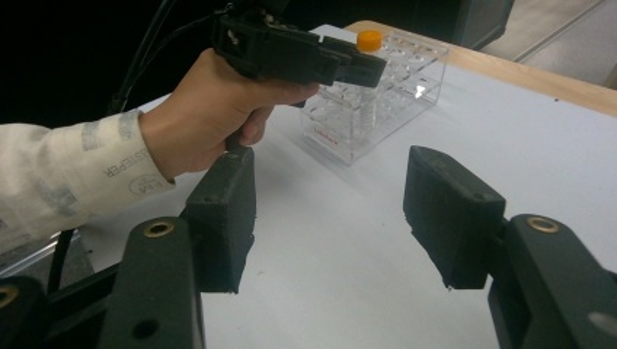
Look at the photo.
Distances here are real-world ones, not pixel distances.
Q1. Straight-line distance, the point at (492, 149) to the point at (45, 166)? Reply in plain English.
A1. A straight line from the point at (492, 149) to the point at (45, 166) would be 395 mm long.

Q2. Which object lies further away from the lens, the point at (283, 121) or the point at (332, 329)? Reply in plain English.
A2. When the point at (283, 121) and the point at (332, 329) are compared by camera distance, the farther is the point at (283, 121).

Q3. What's the difference between how far the point at (453, 26) is and how far the point at (510, 63) is from the camera? Reply in plain English.
A3. The point at (453, 26) is more remote from the camera than the point at (510, 63) by 930 mm.

Q4. How far from the camera would you say the point at (379, 307) is? Reply in plain English.
A4. The distance between the lens and the point at (379, 307) is 230 mm.

Q5. Is the point at (45, 166) or the point at (492, 149) the nearer one? Reply in plain English.
A5. In the comparison between the point at (45, 166) and the point at (492, 149), the closer to the camera is the point at (45, 166).

Q6. How much distance lies between the point at (379, 307) and the point at (332, 329), point to point? Reply in plain English.
A6. The estimated distance from the point at (332, 329) to the point at (379, 307) is 37 mm.

